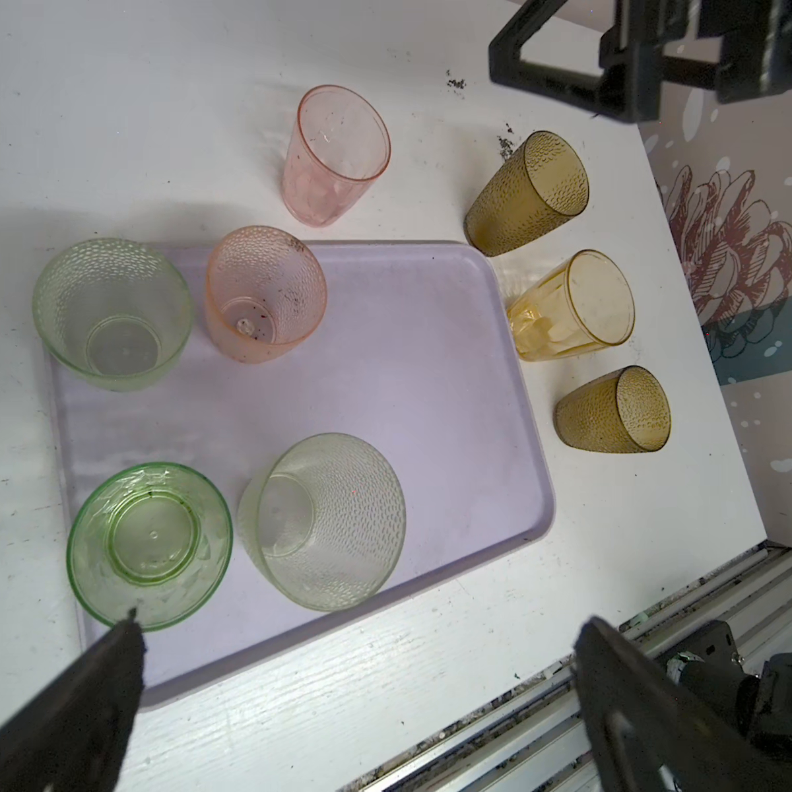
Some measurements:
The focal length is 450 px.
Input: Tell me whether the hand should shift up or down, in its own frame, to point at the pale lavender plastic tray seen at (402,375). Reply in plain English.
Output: In the tool frame, the vertical direction toward the pale lavender plastic tray seen at (402,375) is down.
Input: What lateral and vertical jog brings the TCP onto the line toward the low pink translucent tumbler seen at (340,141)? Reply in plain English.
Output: To point right at the low pink translucent tumbler seen at (340,141), I need to shift 0.9 cm left and 9.1 cm up.
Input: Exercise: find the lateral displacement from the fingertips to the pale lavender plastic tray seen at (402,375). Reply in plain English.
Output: Seen from the wrist camera, the pale lavender plastic tray is offset from the fingertips by 4.3 cm right.
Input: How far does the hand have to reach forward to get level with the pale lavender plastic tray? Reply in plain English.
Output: To be level with the pale lavender plastic tray, the gripper must still advance 29.0 cm.
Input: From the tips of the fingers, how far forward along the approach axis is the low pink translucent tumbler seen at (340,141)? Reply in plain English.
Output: To be level with the low pink translucent tumbler seen at (340,141), the gripper must still advance 35.2 cm.
